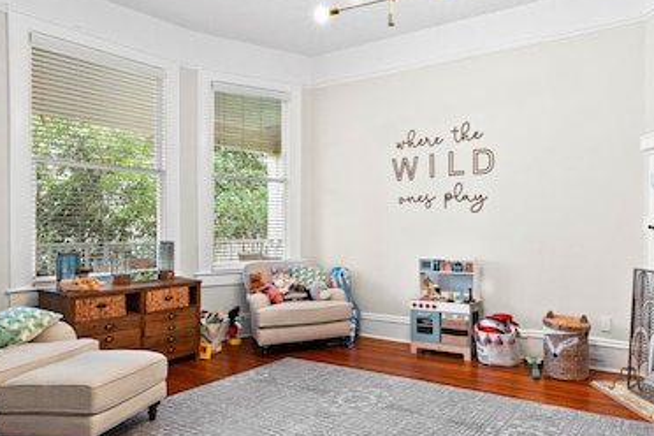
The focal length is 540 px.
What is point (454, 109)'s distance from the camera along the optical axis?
508cm

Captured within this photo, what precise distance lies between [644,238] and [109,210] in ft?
14.6

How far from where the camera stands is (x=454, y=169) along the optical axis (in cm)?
505

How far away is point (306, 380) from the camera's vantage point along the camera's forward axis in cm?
412

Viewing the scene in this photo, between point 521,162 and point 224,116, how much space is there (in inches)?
120

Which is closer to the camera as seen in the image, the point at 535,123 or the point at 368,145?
the point at 535,123

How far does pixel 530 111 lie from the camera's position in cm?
460

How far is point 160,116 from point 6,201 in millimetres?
1564

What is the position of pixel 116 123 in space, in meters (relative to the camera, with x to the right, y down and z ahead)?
(-1.83, -0.82, 4.96)

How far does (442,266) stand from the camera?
499 cm

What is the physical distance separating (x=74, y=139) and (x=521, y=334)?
4.13m

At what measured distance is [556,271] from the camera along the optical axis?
14.5 ft

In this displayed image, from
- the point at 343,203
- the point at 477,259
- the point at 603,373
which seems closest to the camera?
the point at 603,373

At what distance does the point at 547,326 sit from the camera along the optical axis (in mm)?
4111

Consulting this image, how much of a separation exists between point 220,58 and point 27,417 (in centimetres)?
384

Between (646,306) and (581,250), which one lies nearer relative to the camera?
(646,306)

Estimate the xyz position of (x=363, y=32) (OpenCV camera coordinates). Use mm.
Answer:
(376, -1829, 5380)

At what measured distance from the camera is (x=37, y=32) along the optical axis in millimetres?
4416

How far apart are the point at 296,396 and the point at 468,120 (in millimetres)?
2923

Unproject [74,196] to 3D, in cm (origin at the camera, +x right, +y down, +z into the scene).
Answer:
(-207, -17, 468)

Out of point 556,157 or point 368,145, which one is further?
point 368,145

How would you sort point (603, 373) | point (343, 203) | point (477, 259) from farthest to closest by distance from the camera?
point (343, 203) → point (477, 259) → point (603, 373)

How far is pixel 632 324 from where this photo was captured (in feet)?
12.2
